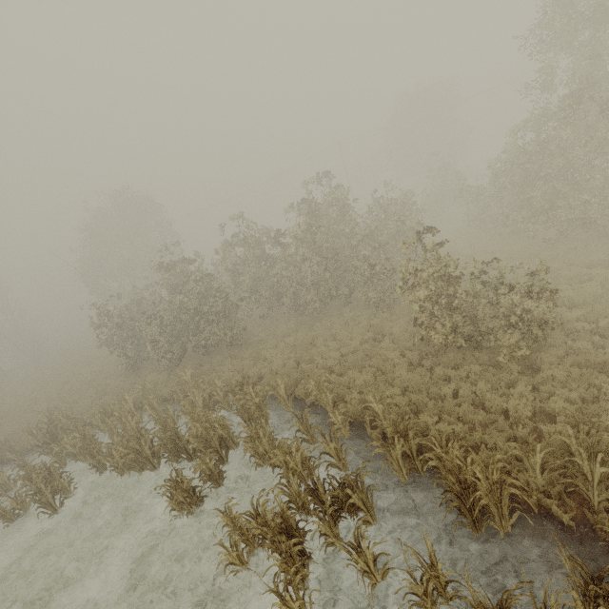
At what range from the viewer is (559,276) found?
13094mm

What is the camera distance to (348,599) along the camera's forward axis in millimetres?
5902

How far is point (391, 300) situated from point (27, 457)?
20.0m

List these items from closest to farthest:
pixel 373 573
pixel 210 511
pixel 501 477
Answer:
pixel 501 477 < pixel 373 573 < pixel 210 511

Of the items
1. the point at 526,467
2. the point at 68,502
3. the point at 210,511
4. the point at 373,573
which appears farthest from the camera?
the point at 68,502

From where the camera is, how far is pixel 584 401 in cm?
757

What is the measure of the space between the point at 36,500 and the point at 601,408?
55.0 feet

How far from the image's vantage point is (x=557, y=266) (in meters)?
13.3

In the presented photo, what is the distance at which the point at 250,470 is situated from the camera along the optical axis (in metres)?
8.84

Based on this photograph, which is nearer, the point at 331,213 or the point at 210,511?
the point at 210,511

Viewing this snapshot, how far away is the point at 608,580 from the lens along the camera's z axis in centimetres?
480

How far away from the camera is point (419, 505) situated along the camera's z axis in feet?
22.4

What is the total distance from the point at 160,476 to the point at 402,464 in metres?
8.82

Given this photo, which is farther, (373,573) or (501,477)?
(373,573)

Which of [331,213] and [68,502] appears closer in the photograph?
[68,502]

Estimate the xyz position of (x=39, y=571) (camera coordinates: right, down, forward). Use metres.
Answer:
(-8.14, 8.20, 9.35)

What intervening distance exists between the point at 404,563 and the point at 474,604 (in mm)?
2288

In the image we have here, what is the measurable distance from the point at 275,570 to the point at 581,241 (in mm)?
18403

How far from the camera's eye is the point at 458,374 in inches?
396

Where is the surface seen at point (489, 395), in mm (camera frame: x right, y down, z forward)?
(5076, 2492, 8352)

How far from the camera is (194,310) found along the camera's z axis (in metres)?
16.7
